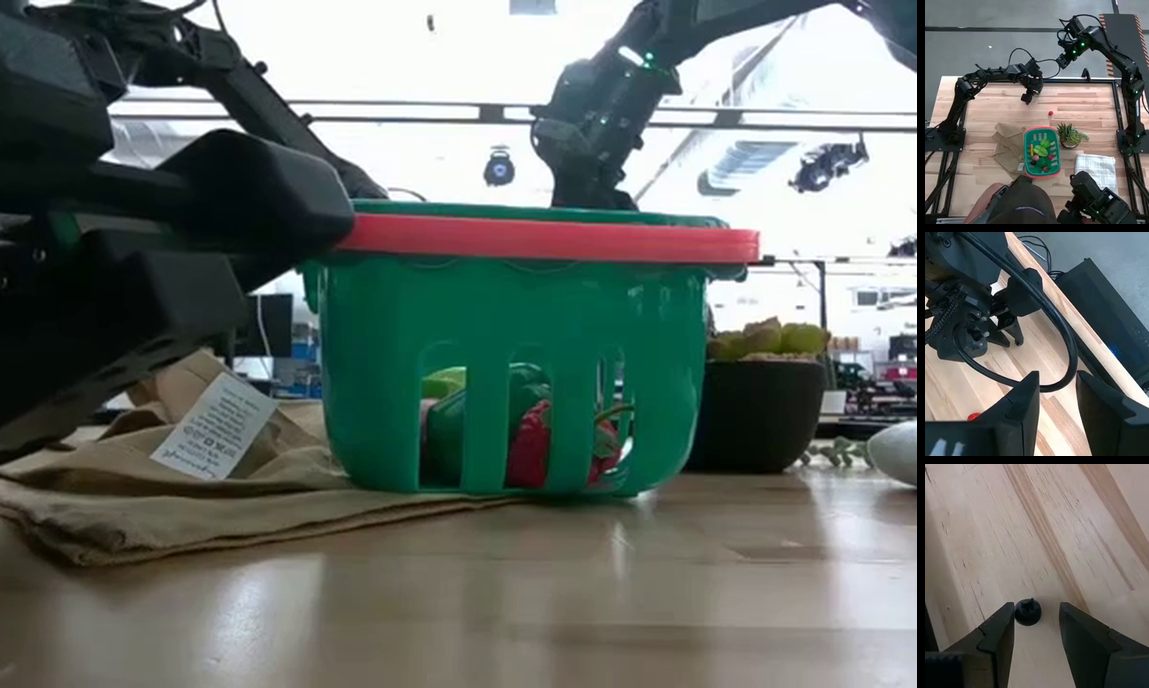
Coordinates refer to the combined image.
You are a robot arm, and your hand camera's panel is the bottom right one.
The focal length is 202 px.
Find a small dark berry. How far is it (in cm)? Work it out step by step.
Location: (1027, 612)
Opposite edges: (1025, 599), (1030, 625)
Size in pixels = sqrt((1030 - 1025)^2 + (625 - 599)^2) = 26 px
Actual size ≈ 1.5 cm
Distance from the camera = focal length * actual size / size in pixels = 202 * 1.5 / 26 = 11.7 cm
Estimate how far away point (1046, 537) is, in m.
0.12
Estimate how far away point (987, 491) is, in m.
0.13
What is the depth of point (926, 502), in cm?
14.4
